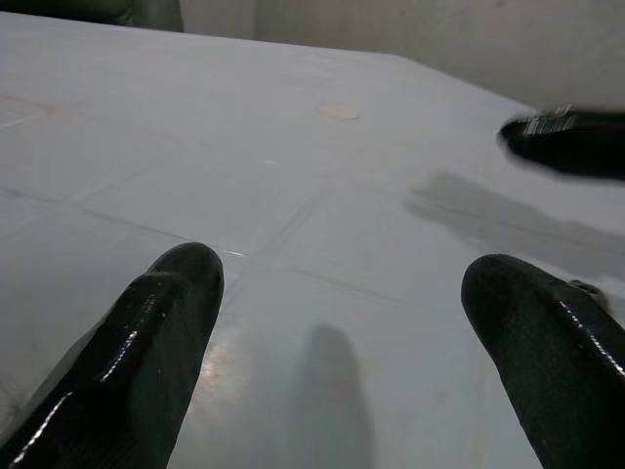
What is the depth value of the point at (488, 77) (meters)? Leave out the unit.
0.859

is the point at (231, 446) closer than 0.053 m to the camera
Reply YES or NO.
NO

